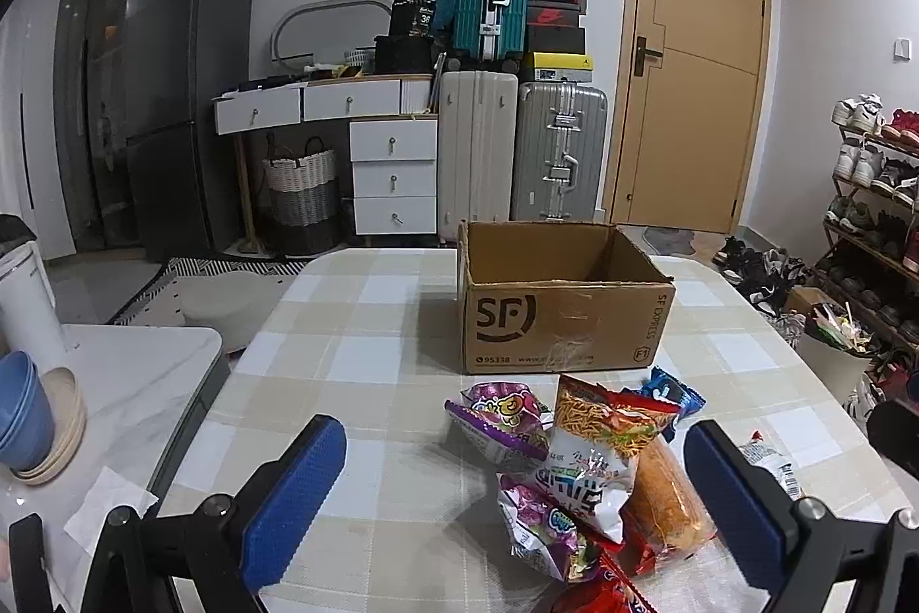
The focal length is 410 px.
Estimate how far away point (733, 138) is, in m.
1.987
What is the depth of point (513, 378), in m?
0.360
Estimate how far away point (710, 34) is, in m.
1.680
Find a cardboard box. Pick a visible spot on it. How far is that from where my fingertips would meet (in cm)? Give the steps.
Where the fingertips would meet: at (513, 411), depth: about 13.1 cm
Cardboard box: at (549, 295), depth: about 32.1 cm
Forward = object depth - fingertip depth = 32.1 - 13.1 = 19.0 cm
Right of the fingertips: about 2.8 cm
Down from the fingertips: about -4.2 cm
Straight-line distance = sqrt(forward^2 + right^2 + down^2) = sqrt(19.0^2 + 2.8^2 + (-4.2)^2) = 19.7 cm
